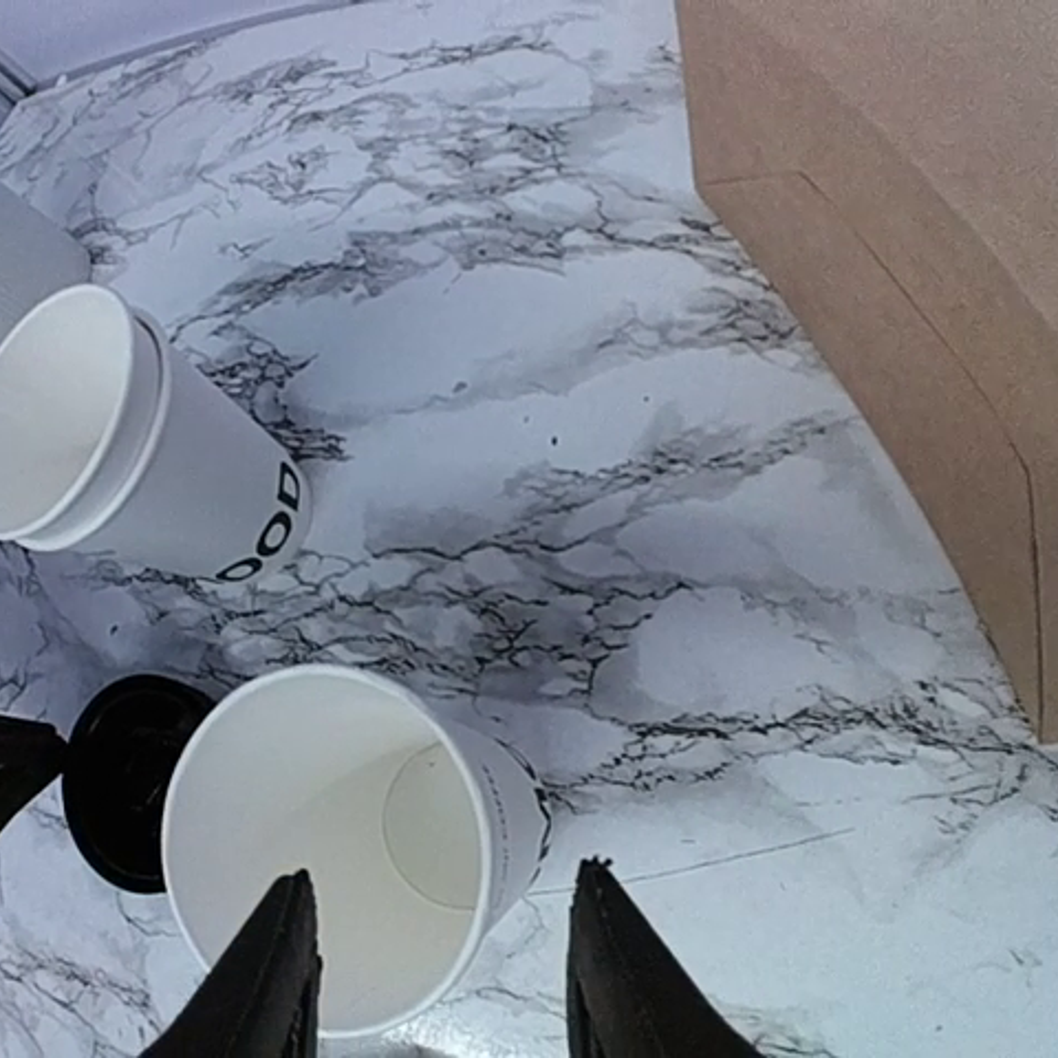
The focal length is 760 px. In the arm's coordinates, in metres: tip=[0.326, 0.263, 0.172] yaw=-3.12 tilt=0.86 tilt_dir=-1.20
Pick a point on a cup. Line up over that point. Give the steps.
Cup: pixel (102, 446)
Where the gripper would land: (617, 828)
Offset right in the picture ≈ -0.115 m
Offset up in the picture ≈ 0.106 m
Picture right, in the arm's axes = (cos(yaw), sin(yaw)) = (cos(-3.12), sin(-3.12)) = (-1.000, -0.022)
Picture up, in the arm's axes = (-sin(yaw), cos(yaw)) = (0.022, -1.000)
Move = offset right × picture right + offset up × picture up = -0.115 × (-1.000, -0.022) + 0.106 × (0.022, -1.000) = (0.117, -0.103) m
Goal = tip + move = (0.326, 0.263) + (0.117, -0.103) = (0.443, 0.160) m
Length of the move = √(0.117² + (-0.103)²) = 0.156 m
Already lined up (within 0.02 m)? 0.156 ≥ 0.02, so no
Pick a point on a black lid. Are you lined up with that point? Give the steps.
Black lid: pixel (131, 737)
Where the gripper would land: (617, 828)
Offset right in the picture ≈ -0.195 m
Offset up in the picture ≈ 0.033 m
Picture right, in the arm's axes = (cos(yaw), sin(yaw)) = (cos(-3.12), sin(-3.12)) = (-1.000, -0.022)
Picture up, in the arm's axes = (-sin(yaw), cos(yaw)) = (0.022, -1.000)
Move = offset right × picture right + offset up × picture up = -0.195 × (-1.000, -0.022) + 0.033 × (0.022, -1.000) = (0.196, -0.029) m
Goal = tip + move = (0.326, 0.263) + (0.196, -0.029) = (0.522, 0.234) m
Length of the move = √(0.196² + (-0.029)²) = 0.198 m
Lined up (within 0.02 m)? 0.198 ≥ 0.02, so no
